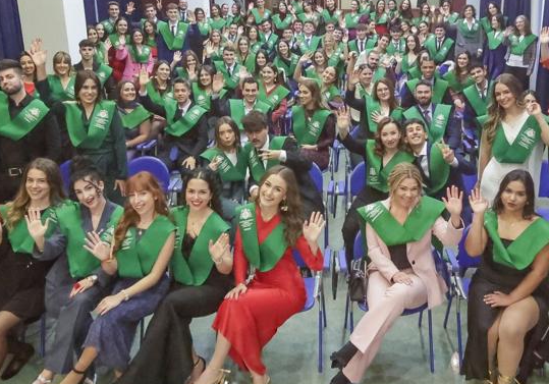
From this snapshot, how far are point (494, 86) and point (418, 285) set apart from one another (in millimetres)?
1598

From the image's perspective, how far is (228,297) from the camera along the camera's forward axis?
3.22 metres

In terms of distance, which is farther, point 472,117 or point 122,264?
point 472,117

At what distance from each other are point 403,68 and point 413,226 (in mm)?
4892

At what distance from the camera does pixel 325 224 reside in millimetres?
3889

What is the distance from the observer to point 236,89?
249 inches

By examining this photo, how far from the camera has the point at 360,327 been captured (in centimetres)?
322

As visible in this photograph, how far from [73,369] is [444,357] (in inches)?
82.0

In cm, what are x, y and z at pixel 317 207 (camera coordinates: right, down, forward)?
(29, 9, 408)

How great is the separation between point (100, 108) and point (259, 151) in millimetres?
1309

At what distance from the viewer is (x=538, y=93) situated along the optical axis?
894 centimetres

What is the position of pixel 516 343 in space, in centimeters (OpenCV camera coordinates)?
(120, 74, 306)

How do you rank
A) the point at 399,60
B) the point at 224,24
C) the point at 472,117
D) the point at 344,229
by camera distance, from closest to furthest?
1. the point at 344,229
2. the point at 472,117
3. the point at 399,60
4. the point at 224,24

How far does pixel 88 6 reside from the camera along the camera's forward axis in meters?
11.8

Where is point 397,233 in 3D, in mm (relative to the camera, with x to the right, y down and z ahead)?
(676, 220, 3335)

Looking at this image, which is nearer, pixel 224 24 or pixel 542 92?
pixel 542 92

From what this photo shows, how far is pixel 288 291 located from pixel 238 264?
0.30 m

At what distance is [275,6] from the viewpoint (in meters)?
15.0

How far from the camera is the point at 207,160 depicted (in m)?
4.57

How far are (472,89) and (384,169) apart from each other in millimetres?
1876

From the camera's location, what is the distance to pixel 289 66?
8167 mm

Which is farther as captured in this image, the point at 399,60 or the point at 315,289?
the point at 399,60

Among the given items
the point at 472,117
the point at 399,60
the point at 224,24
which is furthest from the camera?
the point at 224,24
